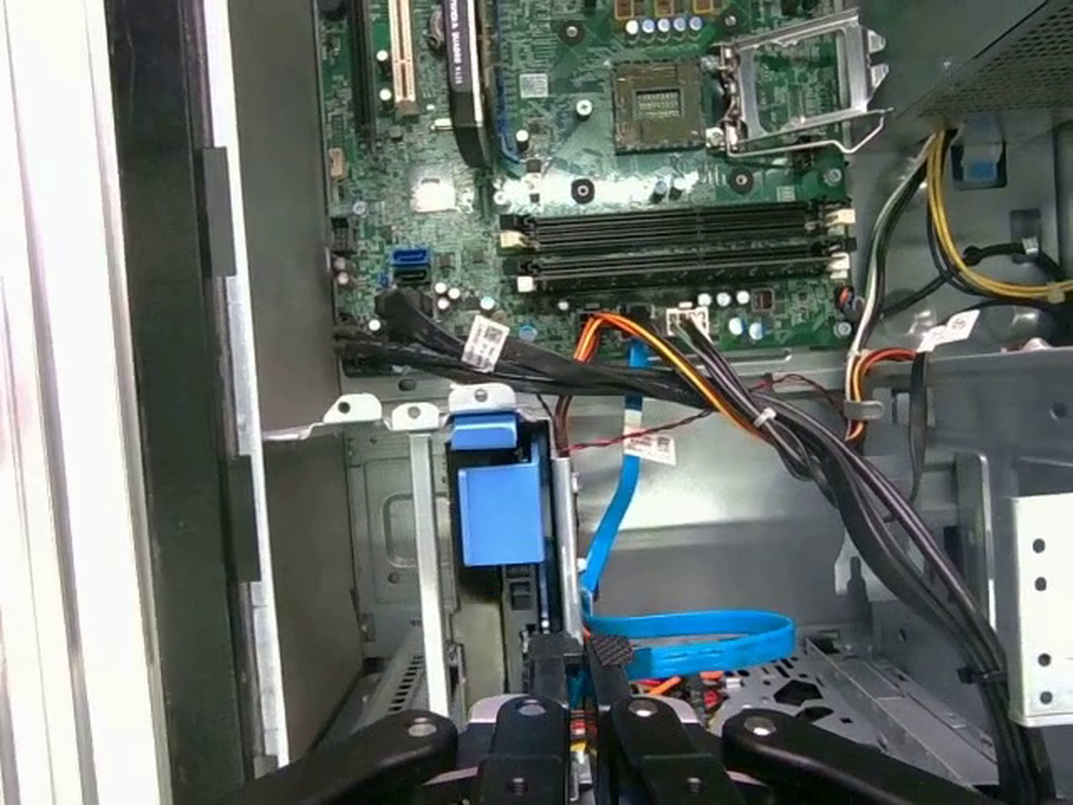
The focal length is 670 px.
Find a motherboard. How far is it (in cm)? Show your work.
Position in the image: (527, 166)
Opposite edges: (327, 176), (847, 176)
Size in pixels = 847 - 327 = 520 px
Actual size ≈ 24.5 cm
Distance from the camera = focal length * actual size / size in pixels = 670 * 24.5 / 520 = 31.6 cm
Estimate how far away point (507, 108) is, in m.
0.312
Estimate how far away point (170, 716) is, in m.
0.160
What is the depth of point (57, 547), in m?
0.159
